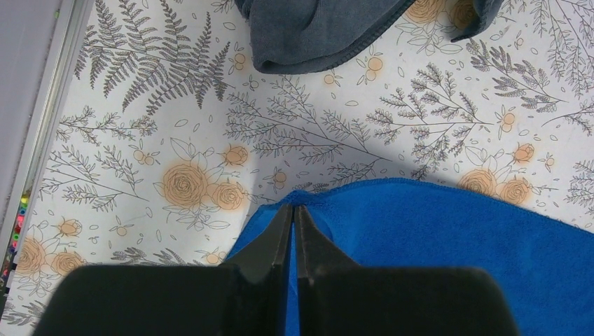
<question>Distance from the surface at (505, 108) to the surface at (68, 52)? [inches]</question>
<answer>approximately 16 in</answer>
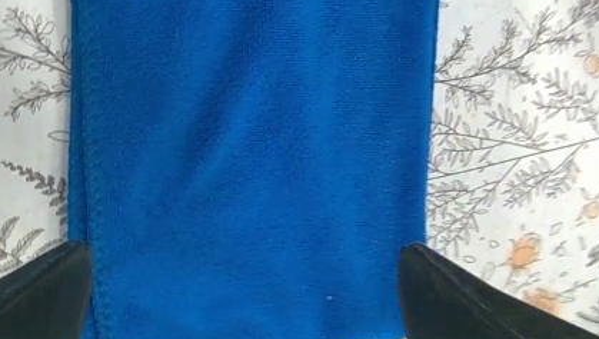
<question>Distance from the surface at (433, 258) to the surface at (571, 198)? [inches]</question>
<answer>approximately 9 in</answer>
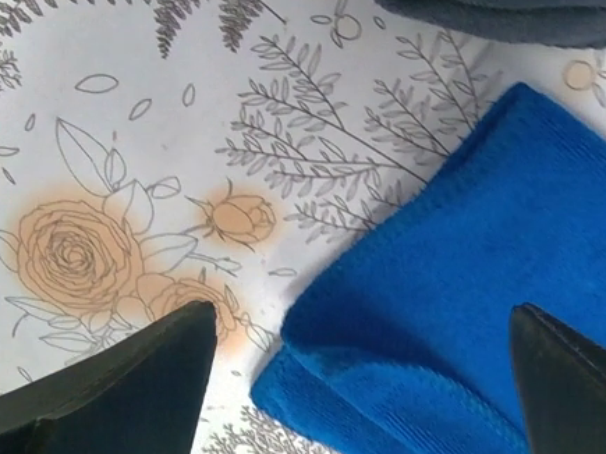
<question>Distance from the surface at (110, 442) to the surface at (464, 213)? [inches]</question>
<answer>approximately 5 in</answer>
